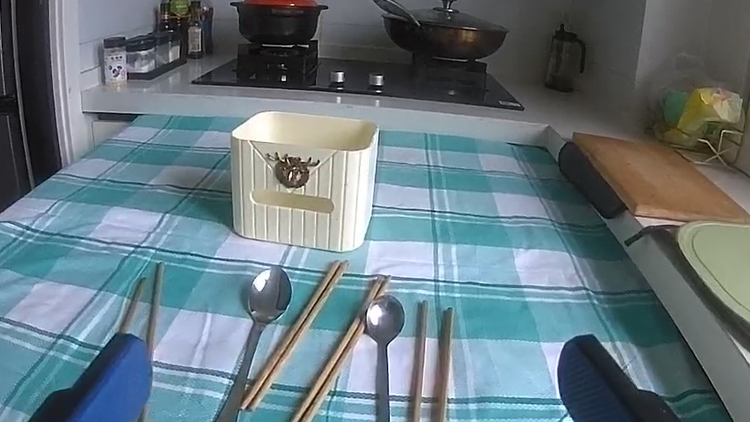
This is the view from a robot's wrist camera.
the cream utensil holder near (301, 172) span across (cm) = 16.2
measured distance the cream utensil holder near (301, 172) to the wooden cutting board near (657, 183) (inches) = 20.2
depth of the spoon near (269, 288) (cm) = 46.8
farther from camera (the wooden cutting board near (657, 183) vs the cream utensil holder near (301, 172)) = wooden cutting board
